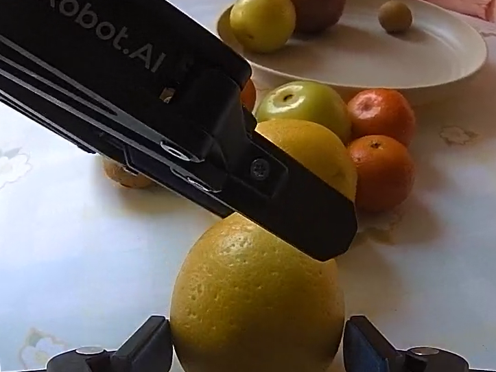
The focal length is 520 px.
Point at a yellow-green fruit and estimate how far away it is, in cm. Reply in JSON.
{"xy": [256, 311], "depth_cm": 11.7}
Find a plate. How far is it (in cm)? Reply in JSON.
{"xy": [352, 57], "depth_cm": 35.7}
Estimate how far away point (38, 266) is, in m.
0.220
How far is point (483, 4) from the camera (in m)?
0.537
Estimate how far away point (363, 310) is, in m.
0.200
